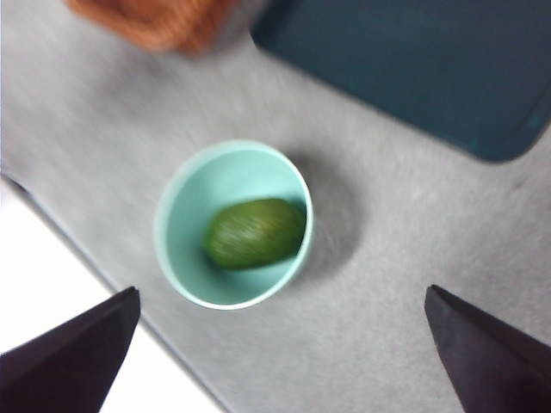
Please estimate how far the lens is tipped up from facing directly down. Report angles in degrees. 26°
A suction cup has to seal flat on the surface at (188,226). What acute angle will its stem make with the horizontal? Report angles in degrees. 23°
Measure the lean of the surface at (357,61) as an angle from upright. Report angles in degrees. 89°
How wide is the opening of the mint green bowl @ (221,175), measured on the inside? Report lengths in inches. 4.3 inches
